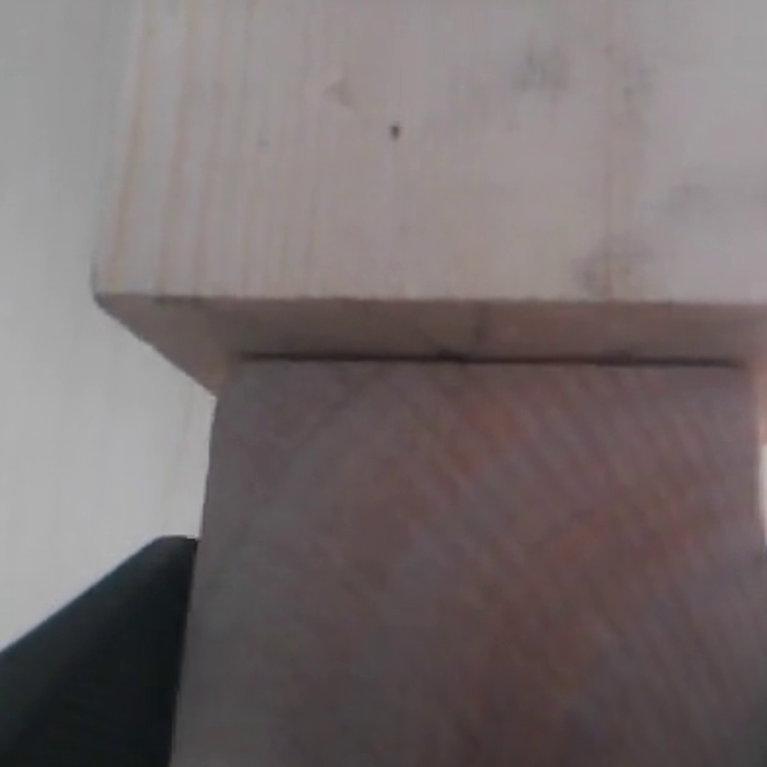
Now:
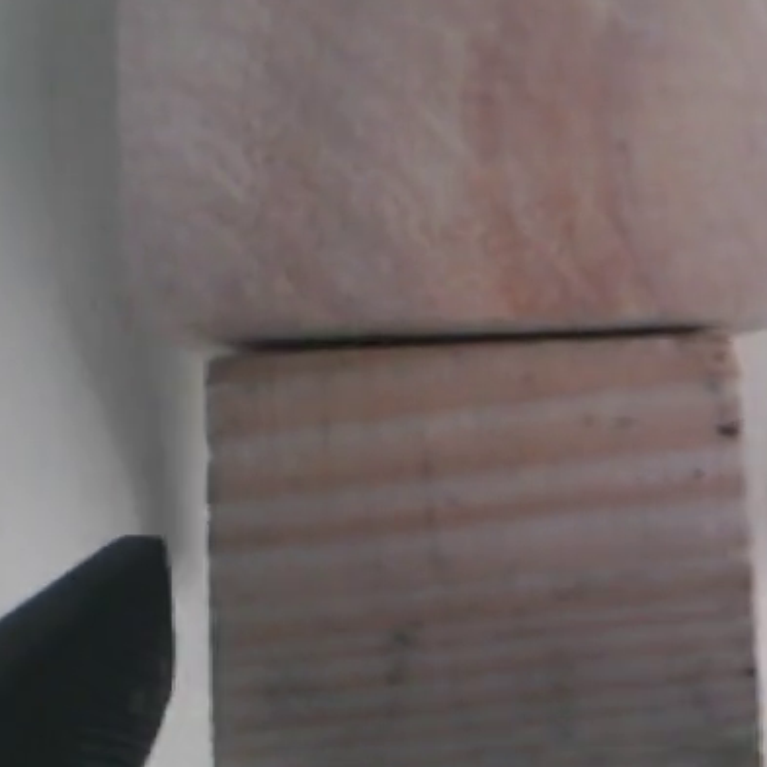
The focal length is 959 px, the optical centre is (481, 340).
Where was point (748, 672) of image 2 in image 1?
moved
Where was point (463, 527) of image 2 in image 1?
out of view
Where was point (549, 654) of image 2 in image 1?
out of view
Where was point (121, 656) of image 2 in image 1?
on the gripper
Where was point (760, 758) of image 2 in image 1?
out of view
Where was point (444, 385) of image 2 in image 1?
out of view
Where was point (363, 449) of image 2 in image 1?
out of view
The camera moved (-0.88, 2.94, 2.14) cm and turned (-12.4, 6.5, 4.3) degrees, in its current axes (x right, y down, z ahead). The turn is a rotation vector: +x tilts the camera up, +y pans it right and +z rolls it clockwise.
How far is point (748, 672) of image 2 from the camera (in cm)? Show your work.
Match in image 1: it moved, so can't triangulate
Depth by eye ~ 8.7 cm
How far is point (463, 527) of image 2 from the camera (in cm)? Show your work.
Match in image 1: out of view, so can't triangulate
Depth by eye ~ 8.7 cm
